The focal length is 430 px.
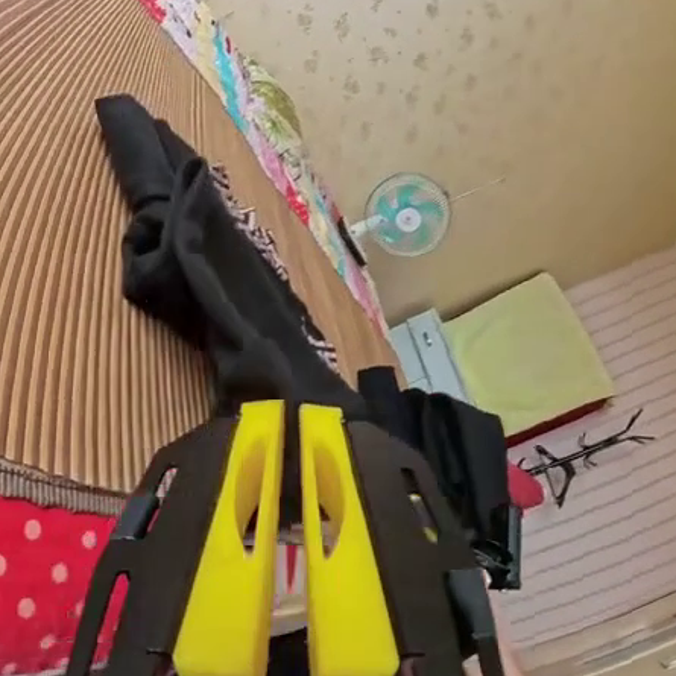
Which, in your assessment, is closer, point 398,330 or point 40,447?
point 40,447

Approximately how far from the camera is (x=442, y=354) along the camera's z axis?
3446 millimetres

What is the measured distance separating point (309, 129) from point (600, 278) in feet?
10.38

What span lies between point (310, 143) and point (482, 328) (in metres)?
2.11

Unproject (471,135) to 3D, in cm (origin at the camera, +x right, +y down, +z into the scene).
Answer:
(80.7, -123.1, 242.3)

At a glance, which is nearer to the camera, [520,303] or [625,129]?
[625,129]

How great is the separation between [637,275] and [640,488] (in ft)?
6.63

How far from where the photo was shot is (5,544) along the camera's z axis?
153 mm

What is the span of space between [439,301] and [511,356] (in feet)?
2.47

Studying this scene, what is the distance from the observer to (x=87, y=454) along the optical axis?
0.744ft

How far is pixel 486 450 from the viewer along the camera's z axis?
1.03 metres

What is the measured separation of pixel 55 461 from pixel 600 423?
3919 millimetres

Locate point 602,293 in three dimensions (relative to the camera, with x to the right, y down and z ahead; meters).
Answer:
(2.527, -0.506, 3.732)

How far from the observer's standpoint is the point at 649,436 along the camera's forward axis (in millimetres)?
3056

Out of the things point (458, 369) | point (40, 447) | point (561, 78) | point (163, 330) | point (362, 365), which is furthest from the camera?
point (458, 369)

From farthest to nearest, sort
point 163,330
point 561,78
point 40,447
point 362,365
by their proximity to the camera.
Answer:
point 561,78 → point 362,365 → point 163,330 → point 40,447

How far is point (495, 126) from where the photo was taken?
2402 millimetres

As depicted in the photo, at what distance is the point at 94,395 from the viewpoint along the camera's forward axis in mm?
256

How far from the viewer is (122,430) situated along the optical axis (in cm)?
26.7

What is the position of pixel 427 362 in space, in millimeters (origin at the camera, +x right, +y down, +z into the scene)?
(727, 182, 3446)

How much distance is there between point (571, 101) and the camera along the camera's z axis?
2.30m

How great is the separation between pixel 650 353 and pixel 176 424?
13.880 ft

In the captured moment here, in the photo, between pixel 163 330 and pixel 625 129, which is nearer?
pixel 163 330
